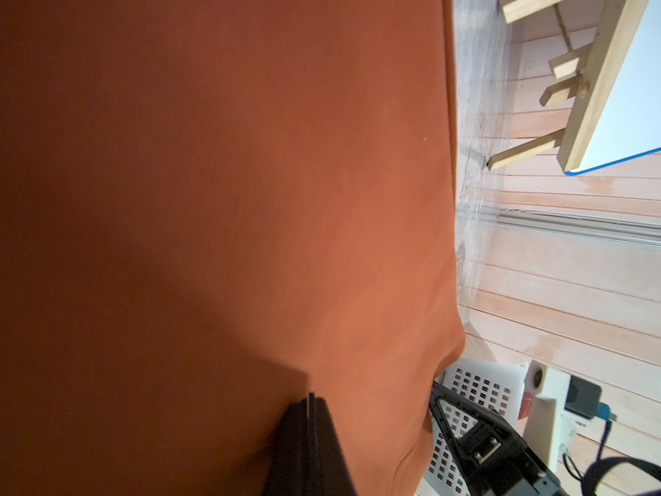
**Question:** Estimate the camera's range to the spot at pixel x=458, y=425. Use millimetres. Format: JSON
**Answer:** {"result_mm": 300}

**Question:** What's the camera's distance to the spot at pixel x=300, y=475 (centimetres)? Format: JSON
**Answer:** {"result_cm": 6.2}

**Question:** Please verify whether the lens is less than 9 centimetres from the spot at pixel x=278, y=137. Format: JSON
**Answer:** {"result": true}

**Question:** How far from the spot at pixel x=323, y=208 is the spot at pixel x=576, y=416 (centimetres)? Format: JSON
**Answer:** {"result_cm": 32.2}

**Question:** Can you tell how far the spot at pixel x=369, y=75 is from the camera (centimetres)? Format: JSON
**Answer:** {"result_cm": 8.2}

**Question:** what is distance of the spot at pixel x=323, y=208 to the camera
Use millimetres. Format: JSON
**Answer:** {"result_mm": 82}

